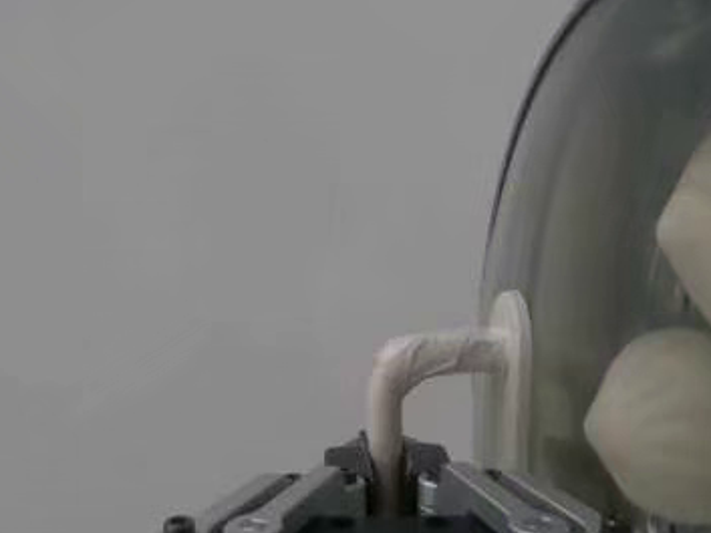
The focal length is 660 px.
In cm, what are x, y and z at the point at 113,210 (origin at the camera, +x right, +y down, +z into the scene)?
(-19.7, -4.5, 53.7)

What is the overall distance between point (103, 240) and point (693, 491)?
17.93 inches

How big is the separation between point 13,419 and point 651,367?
486 millimetres

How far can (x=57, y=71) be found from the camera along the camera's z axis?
0.543m

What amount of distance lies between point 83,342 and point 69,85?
211mm

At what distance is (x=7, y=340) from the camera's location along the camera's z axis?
53.0 centimetres

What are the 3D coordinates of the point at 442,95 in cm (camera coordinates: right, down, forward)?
(7.0, -13.8, 54.7)

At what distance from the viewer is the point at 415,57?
0.548 m

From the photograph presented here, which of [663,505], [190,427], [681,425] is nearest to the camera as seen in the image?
[681,425]

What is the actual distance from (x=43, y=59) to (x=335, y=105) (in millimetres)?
243

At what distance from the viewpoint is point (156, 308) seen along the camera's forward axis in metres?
0.532

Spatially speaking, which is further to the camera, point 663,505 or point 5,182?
point 5,182

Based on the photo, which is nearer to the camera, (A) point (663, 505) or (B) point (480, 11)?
(A) point (663, 505)

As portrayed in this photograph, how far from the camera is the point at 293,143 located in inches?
21.31

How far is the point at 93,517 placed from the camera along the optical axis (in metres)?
0.519

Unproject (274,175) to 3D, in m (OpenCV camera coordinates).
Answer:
(-0.065, -0.073, 0.539)

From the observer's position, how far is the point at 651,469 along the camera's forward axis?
0.240m

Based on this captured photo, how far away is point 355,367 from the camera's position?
528 mm

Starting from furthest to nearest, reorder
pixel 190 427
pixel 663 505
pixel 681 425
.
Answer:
pixel 190 427, pixel 663 505, pixel 681 425

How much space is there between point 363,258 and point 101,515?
0.296m

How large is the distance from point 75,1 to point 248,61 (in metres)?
0.151

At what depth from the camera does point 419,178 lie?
541 mm

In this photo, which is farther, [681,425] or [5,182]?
[5,182]
